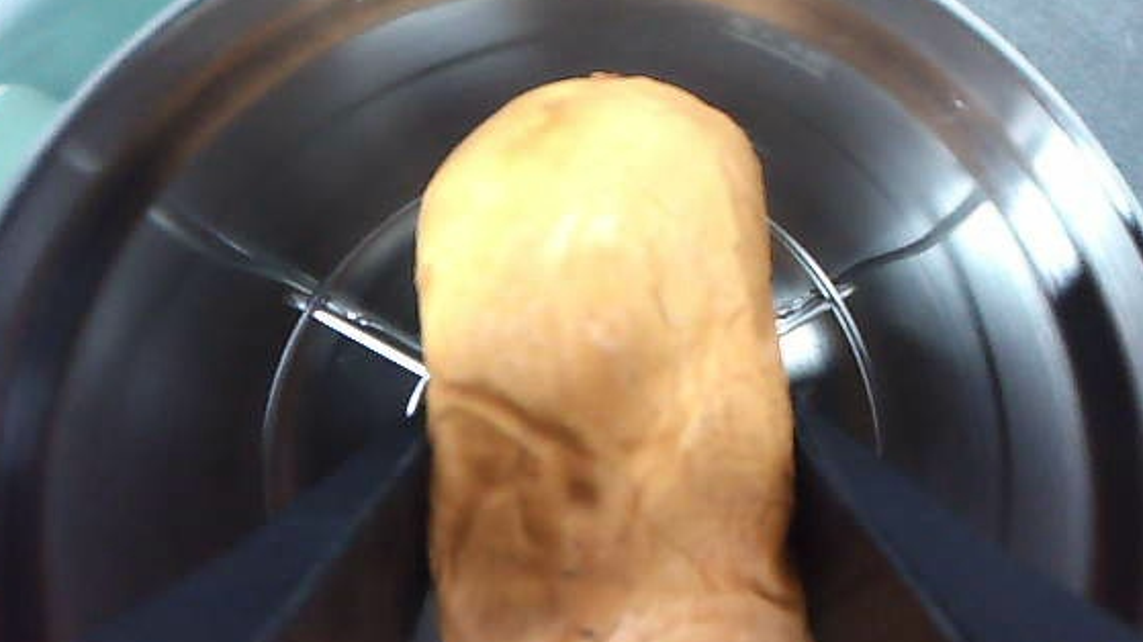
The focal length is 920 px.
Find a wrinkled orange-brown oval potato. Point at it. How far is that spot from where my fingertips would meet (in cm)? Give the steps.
Where the fingertips would meet: pixel (616, 433), depth ≈ 12.3 cm
Wrinkled orange-brown oval potato: pixel (604, 401), depth ≈ 9.6 cm
Forward = object depth − fingertip depth = 9.6 − 12.3 = -2.7 cm
Right of the fingertips ≈ -0.2 cm
Down from the fingertips ≈ -1.0 cm
Total distance = √(forward² + right² + down²) = √((-2.7)² + (-0.2)² + (-1.0)²) = 2.9 cm
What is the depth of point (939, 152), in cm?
12.7
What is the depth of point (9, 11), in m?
0.130
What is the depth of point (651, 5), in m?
0.128
